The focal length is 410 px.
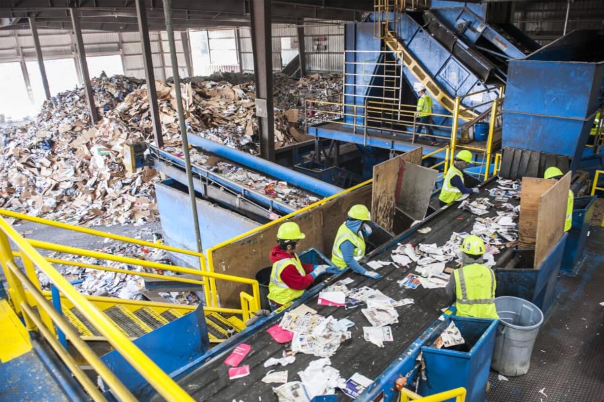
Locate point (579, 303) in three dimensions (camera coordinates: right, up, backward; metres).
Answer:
(3.74, -1.38, -5.57)

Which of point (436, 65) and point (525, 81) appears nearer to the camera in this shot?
point (525, 81)

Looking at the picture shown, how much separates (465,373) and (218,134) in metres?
12.3

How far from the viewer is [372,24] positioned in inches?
448

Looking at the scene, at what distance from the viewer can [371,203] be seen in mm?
7234

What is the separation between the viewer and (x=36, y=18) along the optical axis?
18.6m

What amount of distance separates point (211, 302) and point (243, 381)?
6.72 feet

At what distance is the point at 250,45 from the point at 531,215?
103 ft

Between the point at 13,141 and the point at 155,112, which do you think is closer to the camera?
the point at 155,112

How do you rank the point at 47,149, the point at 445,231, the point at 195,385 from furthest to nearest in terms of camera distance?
the point at 47,149, the point at 445,231, the point at 195,385

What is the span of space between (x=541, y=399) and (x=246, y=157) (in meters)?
7.49

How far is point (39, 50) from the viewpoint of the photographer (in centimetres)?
2014

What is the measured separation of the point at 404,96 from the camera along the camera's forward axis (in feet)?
40.9

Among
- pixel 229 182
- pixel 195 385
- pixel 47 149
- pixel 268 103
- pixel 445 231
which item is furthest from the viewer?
pixel 47 149

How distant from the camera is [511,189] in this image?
7.00 metres

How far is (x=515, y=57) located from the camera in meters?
9.70

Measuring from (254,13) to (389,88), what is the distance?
4.23m

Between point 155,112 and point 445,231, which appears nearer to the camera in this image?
point 445,231

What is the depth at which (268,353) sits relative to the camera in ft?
11.4

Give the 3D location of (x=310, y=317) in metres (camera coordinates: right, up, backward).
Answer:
(0.08, -1.10, -3.92)

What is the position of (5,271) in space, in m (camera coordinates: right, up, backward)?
(-1.79, -0.43, -2.49)

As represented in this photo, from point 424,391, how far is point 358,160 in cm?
1158

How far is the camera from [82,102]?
738 inches
